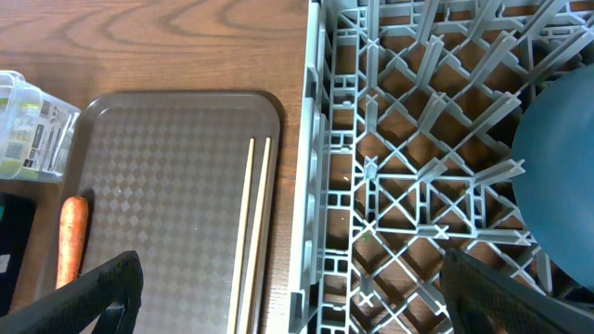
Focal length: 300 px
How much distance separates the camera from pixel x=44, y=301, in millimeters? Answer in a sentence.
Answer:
In this image, the depth of pixel x=44, y=301 is roughly 60 mm.
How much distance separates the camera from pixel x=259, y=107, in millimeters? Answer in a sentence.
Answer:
In this image, the depth of pixel x=259, y=107 is roughly 374 mm.
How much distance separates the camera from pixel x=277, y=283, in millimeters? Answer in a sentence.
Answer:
In this image, the depth of pixel x=277, y=283 is roughly 330 mm.
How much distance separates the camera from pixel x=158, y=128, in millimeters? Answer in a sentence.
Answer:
In this image, the depth of pixel x=158, y=128 is roughly 405 mm.
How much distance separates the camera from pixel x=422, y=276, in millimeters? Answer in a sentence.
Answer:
In this image, the depth of pixel x=422, y=276 is roughly 295 mm.
